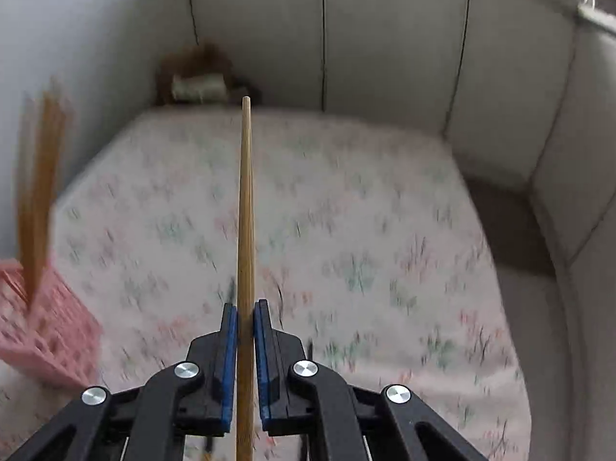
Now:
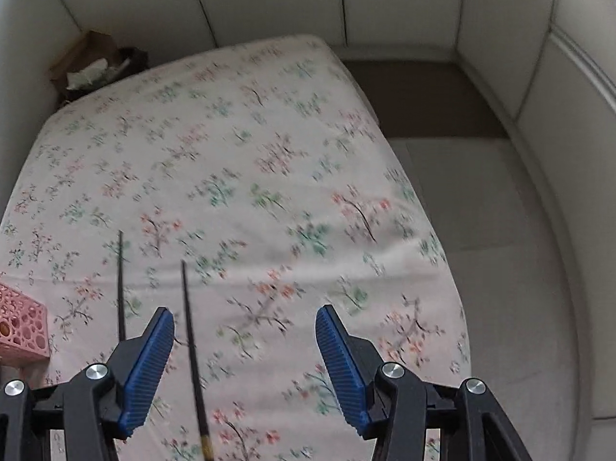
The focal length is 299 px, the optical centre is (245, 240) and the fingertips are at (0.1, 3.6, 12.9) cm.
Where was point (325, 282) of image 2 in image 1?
[444, 396]
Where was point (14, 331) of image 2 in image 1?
[63, 350]
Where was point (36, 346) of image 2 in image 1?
[83, 375]
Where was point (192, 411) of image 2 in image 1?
out of view
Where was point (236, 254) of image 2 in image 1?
[369, 349]
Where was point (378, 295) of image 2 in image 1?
[481, 414]
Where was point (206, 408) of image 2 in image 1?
out of view
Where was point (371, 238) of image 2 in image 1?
[483, 362]
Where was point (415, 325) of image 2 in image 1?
[501, 443]
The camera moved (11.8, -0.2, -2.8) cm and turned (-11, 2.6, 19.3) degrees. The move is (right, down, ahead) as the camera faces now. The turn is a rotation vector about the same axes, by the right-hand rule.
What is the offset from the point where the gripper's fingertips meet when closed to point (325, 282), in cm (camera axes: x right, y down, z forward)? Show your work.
Match in image 1: (444, 396)
Lens distortion: too large to triangulate
Depth by eye ≈ 23.2 cm
Right of the camera ≈ 6.4 cm
Down from the camera ≈ 3.4 cm
From the fingertips = (right, down, depth) − fingertips = (6.4, 3.4, 23.2) − (0.1, 3.6, 12.9) = (6.3, -0.2, 10.3) cm
Would the fingertips close on that exact spot? no
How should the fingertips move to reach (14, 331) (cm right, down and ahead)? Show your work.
Match in image 1: (63, 350)
Lens distortion: too large to triangulate
Depth by eye ≈ 22.6 cm
Right of the camera ≈ -23.5 cm
Down from the camera ≈ 9.3 cm
From the fingertips = (right, down, depth) − fingertips = (-23.5, 9.3, 22.6) − (0.1, 3.6, 12.9) = (-23.6, 5.7, 9.7) cm
Would the fingertips close on that exact spot? no
